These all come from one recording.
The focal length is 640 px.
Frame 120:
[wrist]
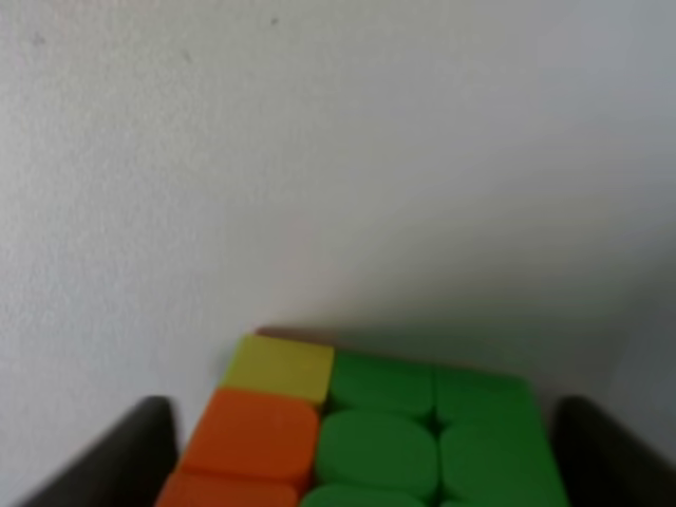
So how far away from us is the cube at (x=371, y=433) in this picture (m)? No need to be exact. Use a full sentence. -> In this image, the depth of the cube at (x=371, y=433) is roughly 0.11 m.
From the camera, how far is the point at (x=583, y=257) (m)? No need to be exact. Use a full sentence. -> The camera is separated from the point at (x=583, y=257) by 0.12 m.
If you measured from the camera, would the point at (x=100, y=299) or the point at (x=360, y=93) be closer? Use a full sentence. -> Of the point at (x=100, y=299) and the point at (x=360, y=93), the lower depth value goes to the point at (x=360, y=93).
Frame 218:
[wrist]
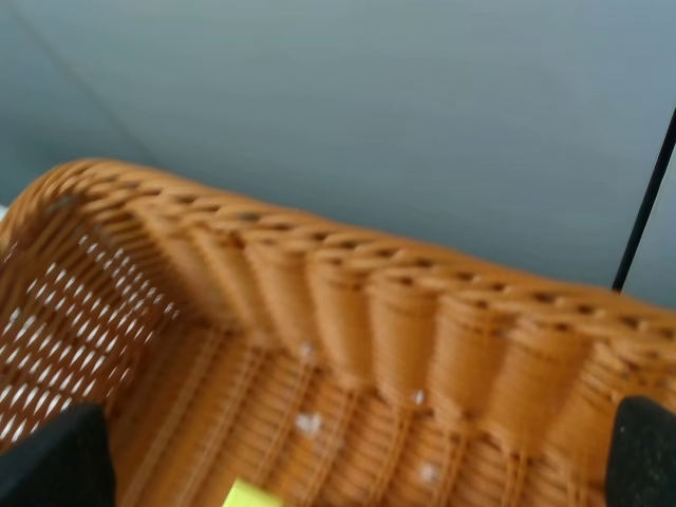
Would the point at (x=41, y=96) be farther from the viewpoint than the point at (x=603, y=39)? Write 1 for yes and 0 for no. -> 1
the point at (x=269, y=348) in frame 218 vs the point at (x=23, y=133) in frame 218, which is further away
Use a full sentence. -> Between the point at (x=269, y=348) in frame 218 and the point at (x=23, y=133) in frame 218, the more distant from the lens is the point at (x=23, y=133) in frame 218.
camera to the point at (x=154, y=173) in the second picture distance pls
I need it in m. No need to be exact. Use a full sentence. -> The distance between the lens and the point at (x=154, y=173) in the second picture is 0.21 m.
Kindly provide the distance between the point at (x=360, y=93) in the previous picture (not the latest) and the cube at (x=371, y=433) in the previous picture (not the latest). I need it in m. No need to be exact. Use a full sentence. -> From the point at (x=360, y=93) in the previous picture (not the latest) to the cube at (x=371, y=433) in the previous picture (not the latest) it is 0.06 m.
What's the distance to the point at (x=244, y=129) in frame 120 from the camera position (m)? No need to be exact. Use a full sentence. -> From the lens, the point at (x=244, y=129) in frame 120 is about 0.12 m away.
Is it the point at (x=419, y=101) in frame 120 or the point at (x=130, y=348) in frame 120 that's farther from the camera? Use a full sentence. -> Measured from the camera, the farther of the point at (x=419, y=101) in frame 120 and the point at (x=130, y=348) in frame 120 is the point at (x=130, y=348) in frame 120.
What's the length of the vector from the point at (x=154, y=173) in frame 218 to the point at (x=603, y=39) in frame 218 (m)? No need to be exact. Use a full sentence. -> The actual distance between the point at (x=154, y=173) in frame 218 and the point at (x=603, y=39) in frame 218 is close to 0.16 m.
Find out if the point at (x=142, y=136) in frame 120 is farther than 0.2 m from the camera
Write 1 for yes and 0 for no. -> 0
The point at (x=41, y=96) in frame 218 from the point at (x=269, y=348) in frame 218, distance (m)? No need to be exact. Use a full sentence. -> The Euclidean distance from the point at (x=41, y=96) in frame 218 to the point at (x=269, y=348) in frame 218 measures 0.26 m.
